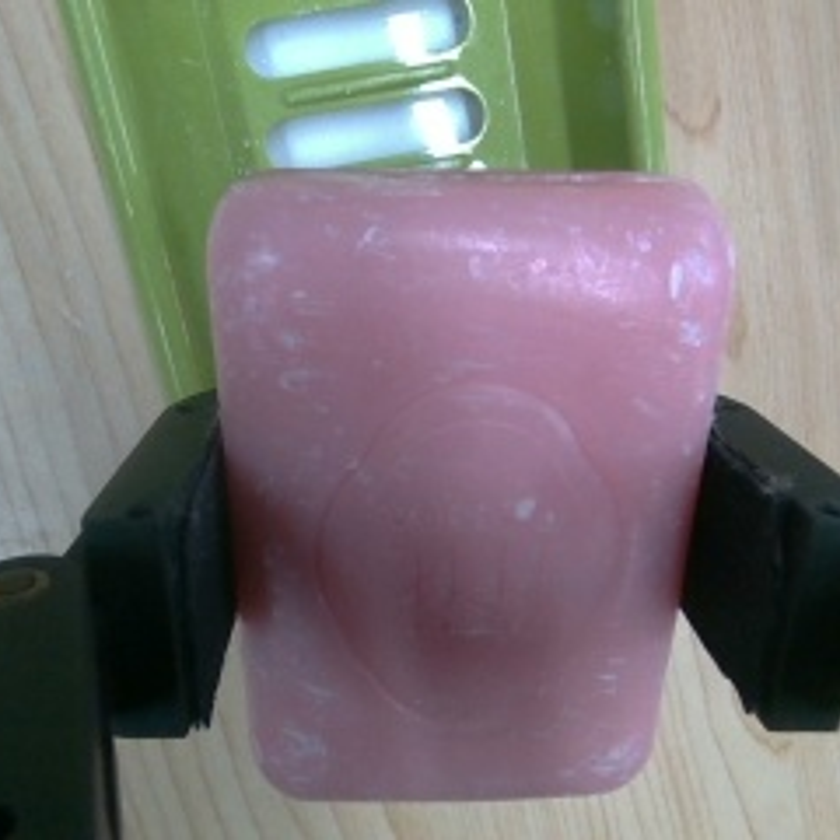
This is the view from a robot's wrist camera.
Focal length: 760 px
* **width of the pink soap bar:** 4.5 cm
